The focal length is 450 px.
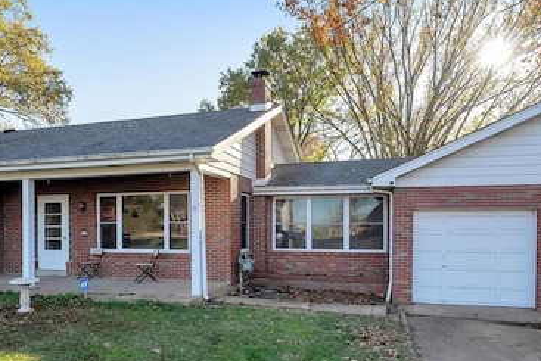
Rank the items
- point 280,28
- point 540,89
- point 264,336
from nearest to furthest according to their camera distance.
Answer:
point 264,336
point 540,89
point 280,28

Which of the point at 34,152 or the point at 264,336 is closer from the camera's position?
the point at 264,336

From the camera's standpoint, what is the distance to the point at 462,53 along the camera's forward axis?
1971 cm

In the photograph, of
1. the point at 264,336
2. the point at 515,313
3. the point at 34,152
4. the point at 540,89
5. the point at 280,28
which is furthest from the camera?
the point at 280,28

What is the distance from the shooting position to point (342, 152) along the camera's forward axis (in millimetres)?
27119

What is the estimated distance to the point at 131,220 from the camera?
39.5ft

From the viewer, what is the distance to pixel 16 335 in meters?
6.39

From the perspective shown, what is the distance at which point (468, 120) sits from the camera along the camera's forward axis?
21.2 meters

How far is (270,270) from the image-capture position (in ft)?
40.1

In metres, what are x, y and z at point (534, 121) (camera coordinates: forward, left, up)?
(9.67, -5.44, 1.16)

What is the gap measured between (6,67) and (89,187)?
15.1 metres

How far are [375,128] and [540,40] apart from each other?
820cm

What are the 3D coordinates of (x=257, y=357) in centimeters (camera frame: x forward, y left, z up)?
(562, 18, -234)

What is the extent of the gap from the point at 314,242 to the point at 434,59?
481 inches

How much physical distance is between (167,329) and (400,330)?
12.8ft

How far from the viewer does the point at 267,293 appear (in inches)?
419

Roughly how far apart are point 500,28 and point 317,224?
39.7 feet

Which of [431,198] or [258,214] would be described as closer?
[431,198]

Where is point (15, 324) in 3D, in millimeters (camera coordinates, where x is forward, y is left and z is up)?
(6986, 4235, -2399)

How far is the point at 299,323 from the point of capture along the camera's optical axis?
7539mm

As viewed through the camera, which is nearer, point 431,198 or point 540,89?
point 431,198

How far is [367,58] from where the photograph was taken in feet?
70.4

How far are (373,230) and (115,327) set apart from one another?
286 inches
